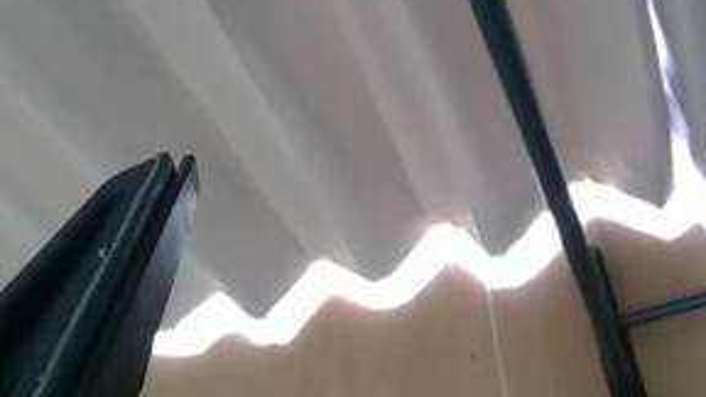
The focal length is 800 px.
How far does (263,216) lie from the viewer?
108.0 centimetres

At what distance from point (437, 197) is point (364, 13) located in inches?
12.66

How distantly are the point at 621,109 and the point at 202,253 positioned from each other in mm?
564

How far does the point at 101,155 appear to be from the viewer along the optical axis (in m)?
0.927

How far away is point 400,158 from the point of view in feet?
3.311

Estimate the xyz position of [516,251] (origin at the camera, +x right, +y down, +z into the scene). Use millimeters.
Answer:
(213, 68, 1046)

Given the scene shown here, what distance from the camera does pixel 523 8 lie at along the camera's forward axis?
841 millimetres

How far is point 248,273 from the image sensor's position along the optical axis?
112.6cm

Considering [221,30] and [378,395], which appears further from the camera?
[378,395]

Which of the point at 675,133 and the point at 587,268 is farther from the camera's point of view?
the point at 675,133

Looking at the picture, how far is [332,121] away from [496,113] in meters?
0.187

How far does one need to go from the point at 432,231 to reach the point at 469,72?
11.85 inches

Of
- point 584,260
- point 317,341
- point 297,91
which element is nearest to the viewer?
point 584,260

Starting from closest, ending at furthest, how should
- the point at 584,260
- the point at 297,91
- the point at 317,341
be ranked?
the point at 584,260 < the point at 297,91 < the point at 317,341

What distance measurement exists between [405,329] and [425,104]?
0.336 meters

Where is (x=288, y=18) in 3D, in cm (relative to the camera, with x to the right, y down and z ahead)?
(-6.5, -18.1, 82.0)

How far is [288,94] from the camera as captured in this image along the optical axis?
0.880 metres

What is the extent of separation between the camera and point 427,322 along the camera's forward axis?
1.057 meters

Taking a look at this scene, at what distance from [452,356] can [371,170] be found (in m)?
0.257

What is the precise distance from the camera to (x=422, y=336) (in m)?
1.046

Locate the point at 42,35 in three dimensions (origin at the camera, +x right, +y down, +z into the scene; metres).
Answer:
(-0.308, -0.163, 0.831)

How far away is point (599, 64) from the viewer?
85.4cm
